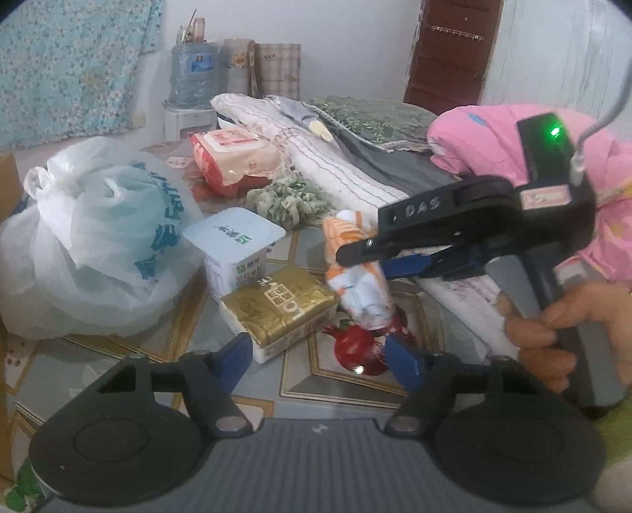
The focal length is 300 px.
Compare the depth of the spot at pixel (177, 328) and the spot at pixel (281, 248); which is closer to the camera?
spot at pixel (177, 328)
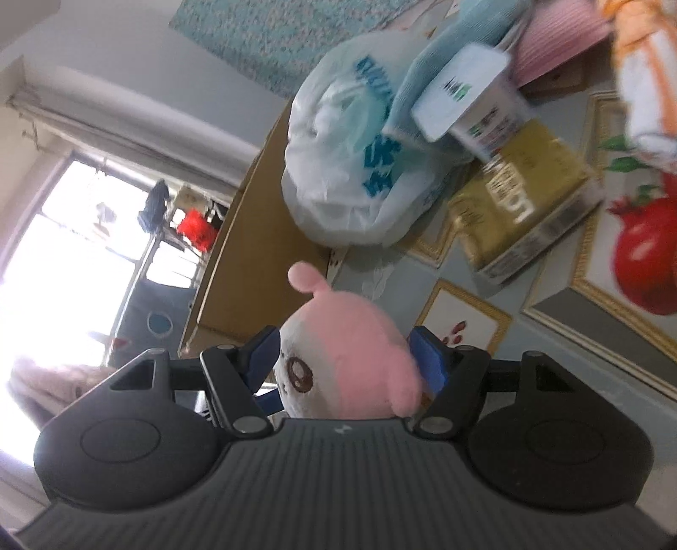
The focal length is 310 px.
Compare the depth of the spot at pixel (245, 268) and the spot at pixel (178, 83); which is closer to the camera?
spot at pixel (245, 268)
